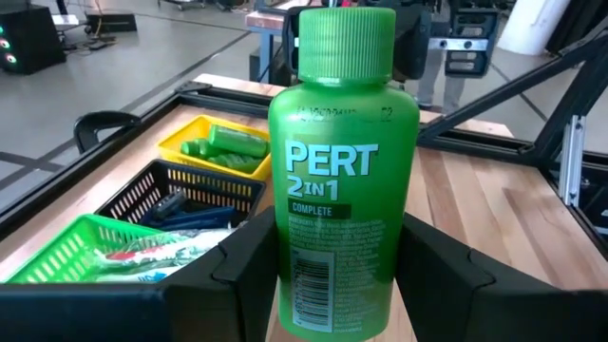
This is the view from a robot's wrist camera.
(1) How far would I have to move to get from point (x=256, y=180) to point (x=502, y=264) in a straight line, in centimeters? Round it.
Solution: 33 centimeters
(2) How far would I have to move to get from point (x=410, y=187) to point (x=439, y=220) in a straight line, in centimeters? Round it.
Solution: 8 centimeters
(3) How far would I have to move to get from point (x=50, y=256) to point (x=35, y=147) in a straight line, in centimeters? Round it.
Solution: 226 centimeters
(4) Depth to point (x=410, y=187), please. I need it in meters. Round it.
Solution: 0.50 meters
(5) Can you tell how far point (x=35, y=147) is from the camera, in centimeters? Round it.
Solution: 195 centimeters
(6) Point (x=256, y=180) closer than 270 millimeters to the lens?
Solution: No
